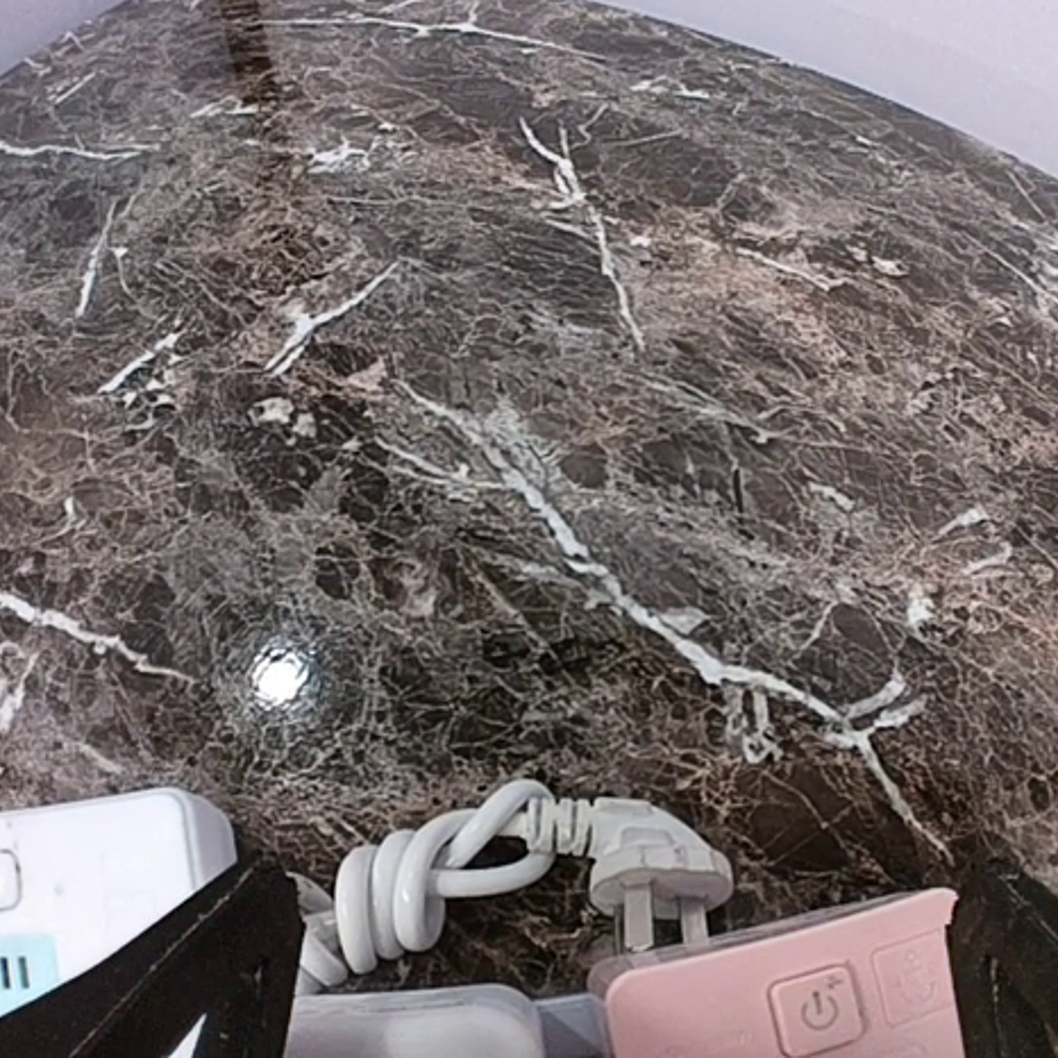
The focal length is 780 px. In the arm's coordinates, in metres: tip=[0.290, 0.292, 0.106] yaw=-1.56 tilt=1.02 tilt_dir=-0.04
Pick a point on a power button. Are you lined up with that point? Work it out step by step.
Power button: at (795, 991)
Where the gripper would land if it went straight down: (594, 934)
Offset right in the picture ≈ 0.025 m
Offset up in the picture ≈ -0.013 m
Picture right, in the arm's axes = (cos(yaw), sin(yaw)) = (cos(-1.56), sin(-1.56)) = (0.011, -1.000)
Picture up, in the arm's axes = (-sin(yaw), cos(yaw)) = (1.000, 0.011)
Move = offset right · picture right + offset up · picture up = 0.025 · (0.011, -1.000) + (-0.013) · (1.000, 0.011) = (-0.013, -0.025) m
Goal = tip + move = (0.290, 0.292) + (-0.013, -0.025) = (0.277, 0.267) m
Length of the move = √((-0.013)² + (-0.025)²) = 0.028 m
Lined up (within 0.02 m)? 0.028 ≥ 0.02, so no
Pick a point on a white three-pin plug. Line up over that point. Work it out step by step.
White three-pin plug: at (659, 866)
Where the gripper would land if it went straight down: (594, 934)
Offset right in the picture ≈ 0.012 m
Offset up in the picture ≈ 0.014 m
Picture right, in the arm's axes = (cos(yaw), sin(yaw)) = (cos(-1.56), sin(-1.56)) = (0.011, -1.000)
Picture up, in the arm's axes = (-sin(yaw), cos(yaw)) = (1.000, 0.011)
Move = offset right · picture right + offset up · picture up = 0.012 · (0.011, -1.000) + 0.014 · (1.000, 0.011) = (0.014, -0.012) m
Goal = tip + move = (0.290, 0.292) + (0.014, -0.012) = (0.304, 0.280) m
Length of the move = √(0.014² + (-0.012)²) = 0.018 m
Lined up to begin with (within 0.02 m)? 0.018 < 0.02, so yes
